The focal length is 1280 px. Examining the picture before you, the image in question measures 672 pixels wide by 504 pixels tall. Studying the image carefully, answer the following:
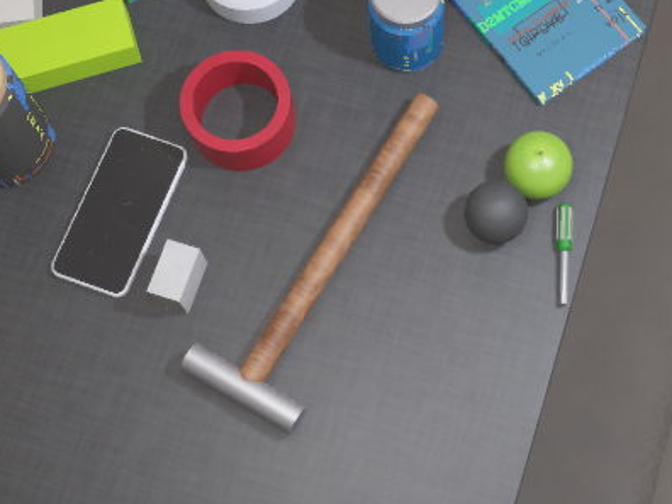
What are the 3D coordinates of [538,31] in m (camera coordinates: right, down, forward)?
(0.190, -0.207, 1.186)

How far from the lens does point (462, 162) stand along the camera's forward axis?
116.5cm

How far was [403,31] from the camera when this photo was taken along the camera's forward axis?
1116 millimetres

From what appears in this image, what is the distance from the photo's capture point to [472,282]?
1.13m

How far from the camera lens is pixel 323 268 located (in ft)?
3.67

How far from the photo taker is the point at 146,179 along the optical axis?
46.14 inches

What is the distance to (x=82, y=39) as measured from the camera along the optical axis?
1191mm

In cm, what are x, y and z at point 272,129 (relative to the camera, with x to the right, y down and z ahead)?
(-5.6, -10.8, 113.5)

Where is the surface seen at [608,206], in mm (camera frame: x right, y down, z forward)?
(438, -74, 2030)

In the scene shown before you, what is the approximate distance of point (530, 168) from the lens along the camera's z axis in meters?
1.10

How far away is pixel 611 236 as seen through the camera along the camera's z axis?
2.02 metres

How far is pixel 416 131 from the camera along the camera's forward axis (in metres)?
1.15
